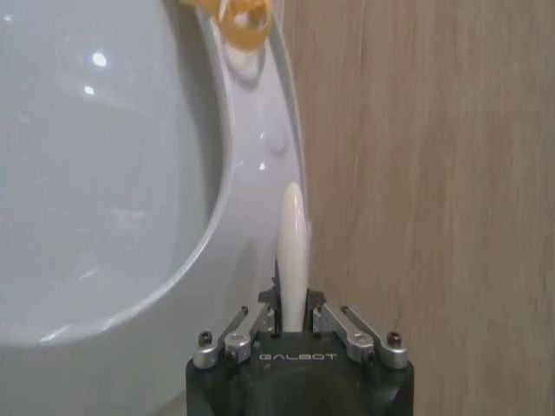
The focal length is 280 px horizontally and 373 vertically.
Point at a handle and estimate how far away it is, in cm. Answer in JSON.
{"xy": [292, 251], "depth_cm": 17.3}
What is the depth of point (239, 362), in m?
0.12
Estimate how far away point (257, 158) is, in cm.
25.8
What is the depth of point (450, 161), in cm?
41.3
